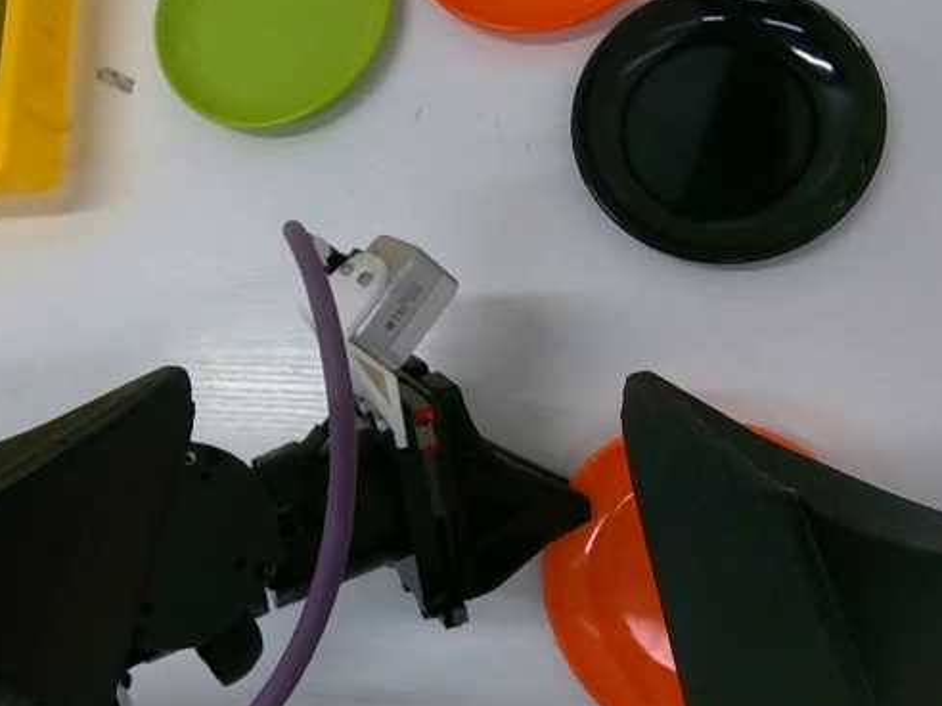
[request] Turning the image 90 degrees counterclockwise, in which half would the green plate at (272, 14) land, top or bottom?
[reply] Bottom.
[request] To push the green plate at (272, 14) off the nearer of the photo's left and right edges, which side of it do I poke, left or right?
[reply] Right.
